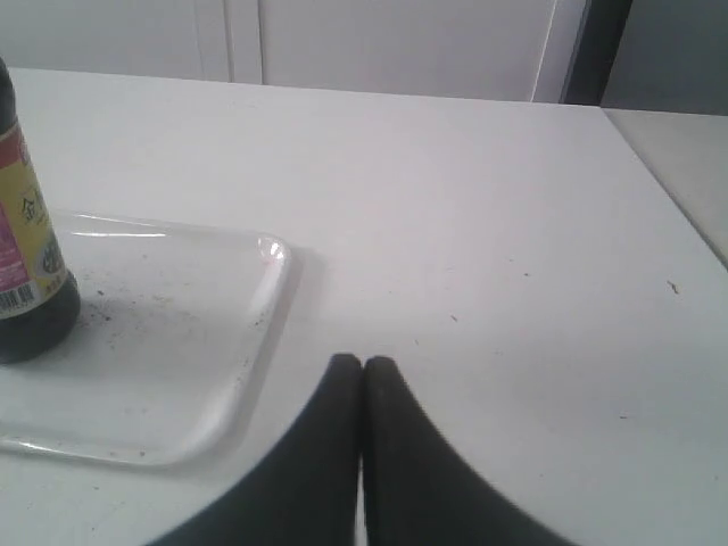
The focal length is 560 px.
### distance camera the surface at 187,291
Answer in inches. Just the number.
15.0

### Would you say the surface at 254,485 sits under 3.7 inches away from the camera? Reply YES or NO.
YES

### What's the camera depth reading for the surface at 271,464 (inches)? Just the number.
3.0

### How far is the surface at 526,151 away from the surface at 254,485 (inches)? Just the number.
22.3

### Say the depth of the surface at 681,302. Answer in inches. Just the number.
15.7

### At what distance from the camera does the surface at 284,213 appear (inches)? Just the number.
18.5

